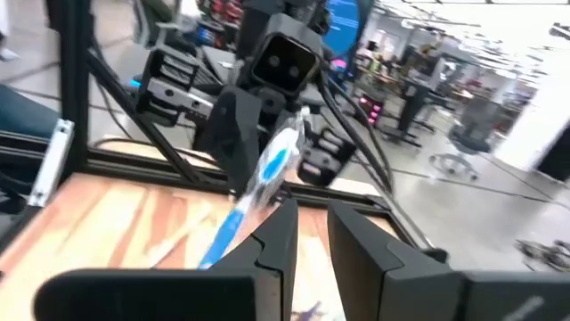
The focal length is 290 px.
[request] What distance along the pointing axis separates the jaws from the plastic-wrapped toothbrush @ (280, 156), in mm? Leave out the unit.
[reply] 50
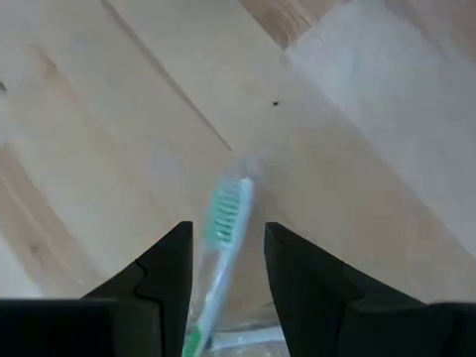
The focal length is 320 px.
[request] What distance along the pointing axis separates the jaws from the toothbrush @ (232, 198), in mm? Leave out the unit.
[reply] 34
